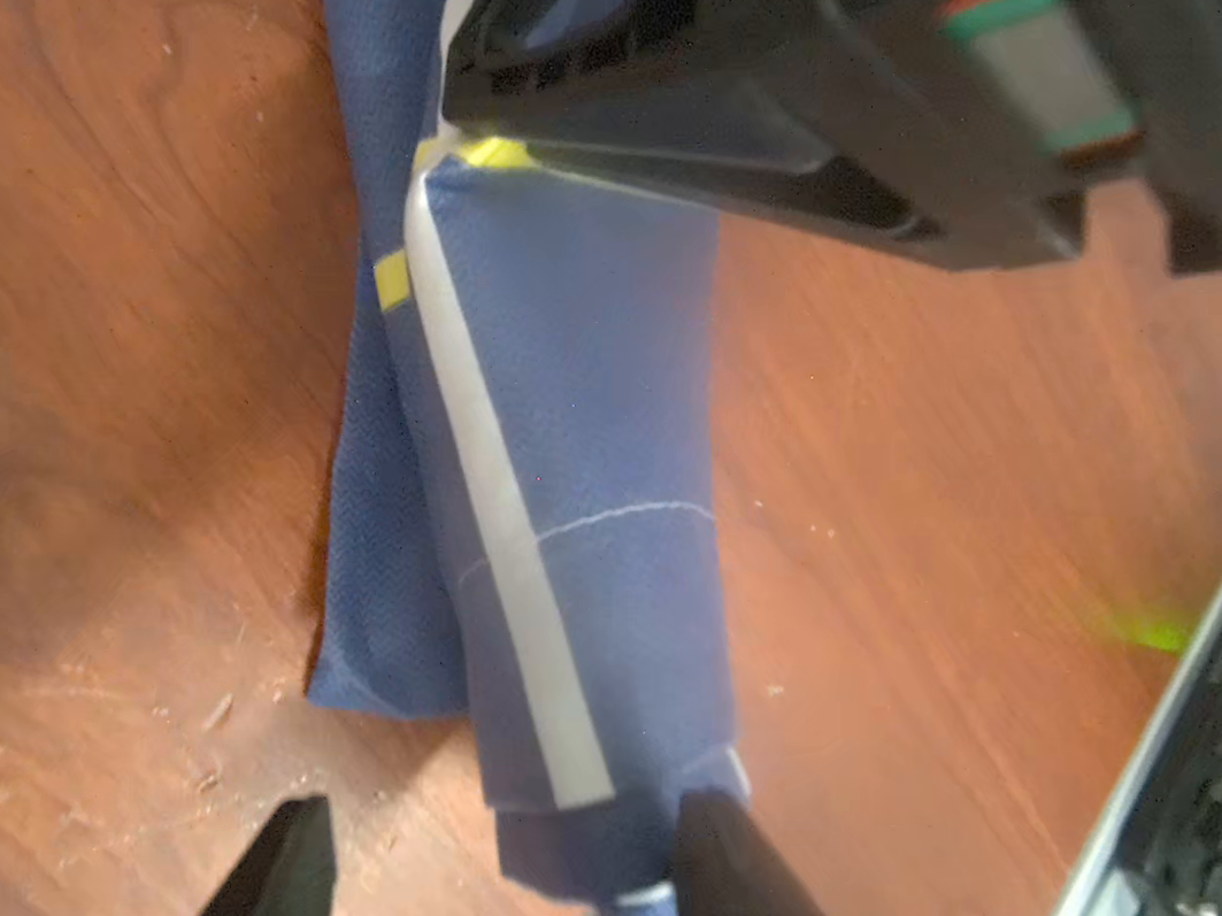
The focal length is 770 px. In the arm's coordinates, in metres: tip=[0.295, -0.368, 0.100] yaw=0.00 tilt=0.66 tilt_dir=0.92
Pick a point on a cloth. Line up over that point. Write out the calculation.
Cloth: at (523, 540)
Where the gripper would land: (360, 632)
Offset right in the picture: about 0.009 m
Offset up in the picture: about 0.027 m
Picture right, in the arm's axes = (cos(yaw), sin(yaw)) = (cos(0.00), sin(0.00)) = (1.000, 0.000)
Picture up, in the arm's axes = (-sin(yaw), cos(yaw)) = (0.000, 1.000)
Move = offset right * picture right + offset up * picture up = 0.009 * (1.000, 0.000) + 0.027 * (0.000, 1.000) = (0.009, 0.027) m
New position = tip + move = (0.295, -0.368) + (0.009, 0.027) = (0.304, -0.341) m
Distance to move = sqrt(0.009^2 + 0.027^2) = 0.028 m
Already lined up (within 0.02 m)? 0.028 >= 0.02, so no
